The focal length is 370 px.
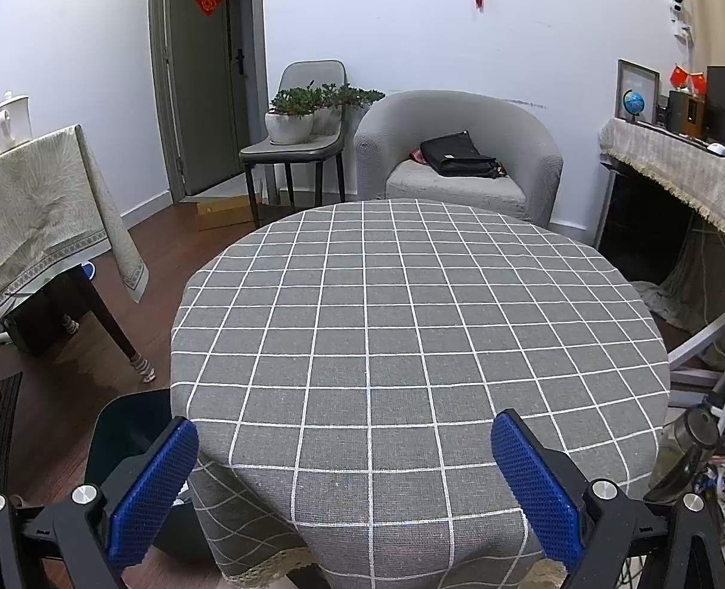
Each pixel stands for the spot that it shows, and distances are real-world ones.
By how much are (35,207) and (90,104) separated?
63.82 inches

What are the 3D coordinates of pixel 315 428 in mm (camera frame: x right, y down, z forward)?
(-28, 81, 210)

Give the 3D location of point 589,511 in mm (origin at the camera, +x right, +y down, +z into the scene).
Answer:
(52, 48, 60)

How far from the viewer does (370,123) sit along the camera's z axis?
1.165m

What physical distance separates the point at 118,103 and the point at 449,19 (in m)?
1.896

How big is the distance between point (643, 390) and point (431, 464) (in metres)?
0.188

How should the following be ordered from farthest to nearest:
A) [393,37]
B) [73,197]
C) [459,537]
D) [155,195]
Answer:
[155,195]
[393,37]
[73,197]
[459,537]

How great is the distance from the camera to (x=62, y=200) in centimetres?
52.6

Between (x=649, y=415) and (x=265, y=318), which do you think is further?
(x=265, y=318)

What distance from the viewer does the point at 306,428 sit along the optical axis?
0.687 feet

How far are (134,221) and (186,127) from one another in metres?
0.775

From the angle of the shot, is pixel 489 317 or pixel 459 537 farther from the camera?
pixel 489 317

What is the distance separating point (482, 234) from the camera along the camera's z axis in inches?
17.82

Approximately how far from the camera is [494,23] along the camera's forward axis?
1.254 m

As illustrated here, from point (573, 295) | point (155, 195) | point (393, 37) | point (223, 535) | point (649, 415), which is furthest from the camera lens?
point (155, 195)

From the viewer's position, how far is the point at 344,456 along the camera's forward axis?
193 millimetres

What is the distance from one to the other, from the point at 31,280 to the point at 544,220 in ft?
4.653

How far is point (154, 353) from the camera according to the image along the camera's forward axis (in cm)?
101.0

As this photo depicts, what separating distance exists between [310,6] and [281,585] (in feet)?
7.191

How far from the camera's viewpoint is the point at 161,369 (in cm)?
95.4

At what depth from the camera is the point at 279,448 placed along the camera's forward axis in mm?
196

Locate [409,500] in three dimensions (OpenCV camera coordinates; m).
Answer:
(0.026, 0.107, 0.168)

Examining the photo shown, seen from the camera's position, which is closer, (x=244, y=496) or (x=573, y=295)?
(x=244, y=496)
